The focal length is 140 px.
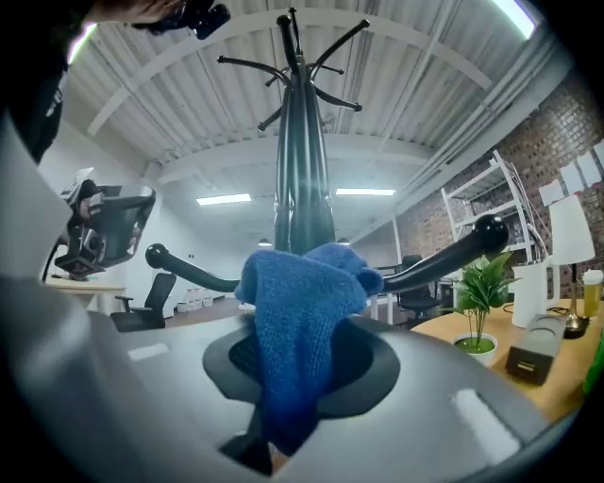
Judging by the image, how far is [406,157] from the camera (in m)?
1.78

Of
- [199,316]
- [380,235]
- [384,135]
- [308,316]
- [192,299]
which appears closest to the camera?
[308,316]

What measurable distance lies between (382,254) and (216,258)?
5546 mm

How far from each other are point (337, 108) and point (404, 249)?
11.576ft

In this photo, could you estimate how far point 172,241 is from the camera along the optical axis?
2.67m

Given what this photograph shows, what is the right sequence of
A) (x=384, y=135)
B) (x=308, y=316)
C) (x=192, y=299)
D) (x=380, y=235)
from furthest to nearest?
(x=380, y=235), (x=192, y=299), (x=384, y=135), (x=308, y=316)

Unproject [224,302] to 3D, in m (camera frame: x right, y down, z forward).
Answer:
(-2.607, 2.044, 4.027)

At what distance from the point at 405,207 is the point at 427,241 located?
1093 mm

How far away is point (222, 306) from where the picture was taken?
3566 millimetres

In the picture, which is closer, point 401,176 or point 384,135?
point 384,135

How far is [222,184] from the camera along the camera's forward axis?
3018 mm

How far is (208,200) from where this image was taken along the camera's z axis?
8.307 feet

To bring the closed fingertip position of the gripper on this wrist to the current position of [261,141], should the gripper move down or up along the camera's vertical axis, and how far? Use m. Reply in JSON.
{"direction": "up", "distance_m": 1.561}

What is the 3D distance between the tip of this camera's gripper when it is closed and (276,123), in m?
2.34

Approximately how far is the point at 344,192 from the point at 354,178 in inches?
30.69

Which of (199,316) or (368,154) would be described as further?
(199,316)

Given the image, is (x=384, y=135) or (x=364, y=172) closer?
(x=384, y=135)

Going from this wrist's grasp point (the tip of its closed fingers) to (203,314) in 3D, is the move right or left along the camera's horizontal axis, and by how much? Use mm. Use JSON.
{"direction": "left", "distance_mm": 2303}

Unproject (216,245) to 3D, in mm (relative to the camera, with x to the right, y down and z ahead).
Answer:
(-2997, 225, 4389)

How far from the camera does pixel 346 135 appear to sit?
72.35 inches

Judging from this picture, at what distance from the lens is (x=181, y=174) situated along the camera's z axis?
1.99 meters

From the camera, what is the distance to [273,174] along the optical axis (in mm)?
2829

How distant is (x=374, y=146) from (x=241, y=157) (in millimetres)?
2004

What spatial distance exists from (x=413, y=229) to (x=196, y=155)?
4.81 metres

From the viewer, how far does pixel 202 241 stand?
3773mm

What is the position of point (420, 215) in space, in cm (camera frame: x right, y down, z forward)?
(261.6, -53.5, 269.7)

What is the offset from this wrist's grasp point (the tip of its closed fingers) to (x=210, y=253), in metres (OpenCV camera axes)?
(-3.020, 0.404, 3.994)
